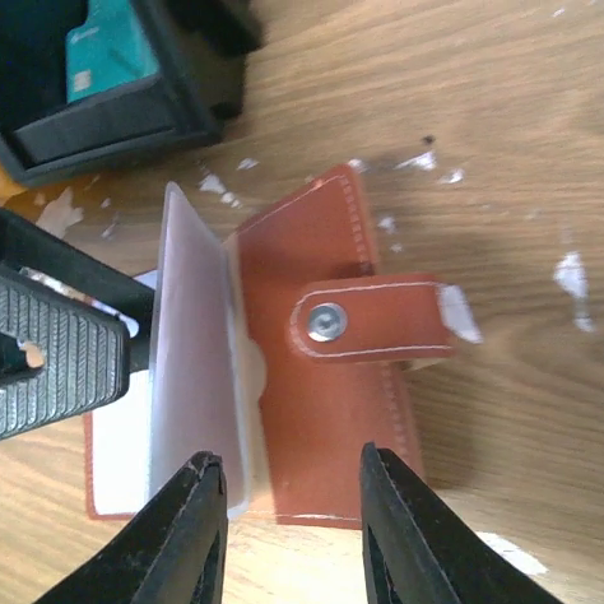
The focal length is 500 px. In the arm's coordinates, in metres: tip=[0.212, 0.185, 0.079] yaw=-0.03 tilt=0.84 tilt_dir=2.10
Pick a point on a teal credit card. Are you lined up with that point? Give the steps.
Teal credit card: at (108, 54)
Spot straight below the gripper: (408, 457)
Gap right in the image ≈ -0.125 m
Gap up in the image ≈ 0.181 m
Image right, in the arm's axes = (cos(yaw), sin(yaw)) = (cos(-0.03), sin(-0.03)) = (1.000, -0.030)
Image up, in the arm's axes = (-sin(yaw), cos(yaw)) = (0.030, 1.000)
Move = gap right * image right + gap up * image up = -0.125 * (1.000, -0.030) + 0.181 * (0.030, 1.000) = (-0.120, 0.185) m
Target = tip + move = (0.212, 0.185) + (-0.120, 0.185) = (0.092, 0.370) m
Distance to move = sqrt((-0.120)^2 + 0.185^2) = 0.221 m
Lined up (within 0.02 m)? 0.221 >= 0.02, so no
